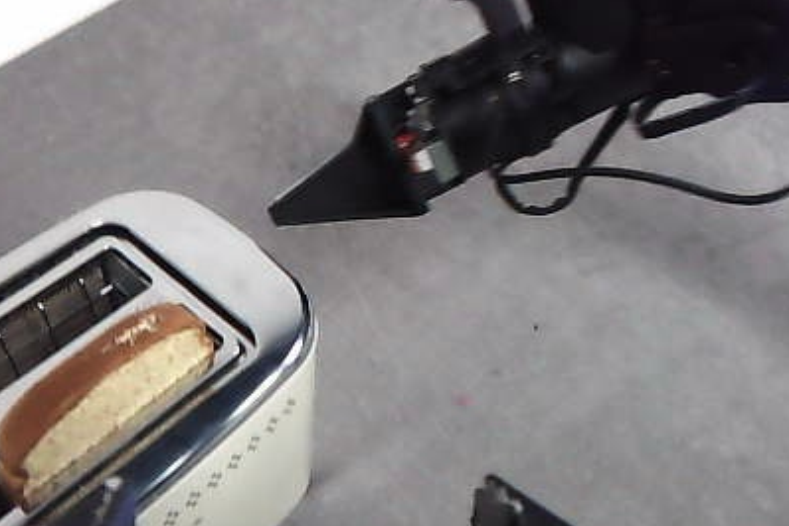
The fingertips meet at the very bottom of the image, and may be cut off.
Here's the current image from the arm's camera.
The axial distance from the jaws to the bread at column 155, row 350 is twenty-three centimetres.
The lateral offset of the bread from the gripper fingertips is six centimetres left.
